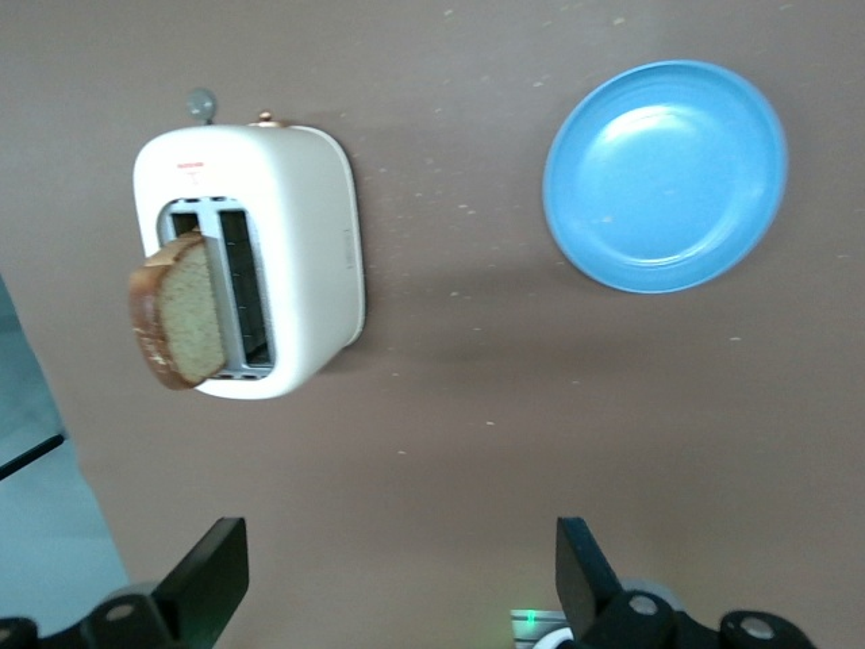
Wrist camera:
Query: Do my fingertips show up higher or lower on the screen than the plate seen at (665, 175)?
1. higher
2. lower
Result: 2. lower
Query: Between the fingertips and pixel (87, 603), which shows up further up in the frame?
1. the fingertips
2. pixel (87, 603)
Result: 1. the fingertips
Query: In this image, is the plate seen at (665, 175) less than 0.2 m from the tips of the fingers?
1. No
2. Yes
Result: 1. No
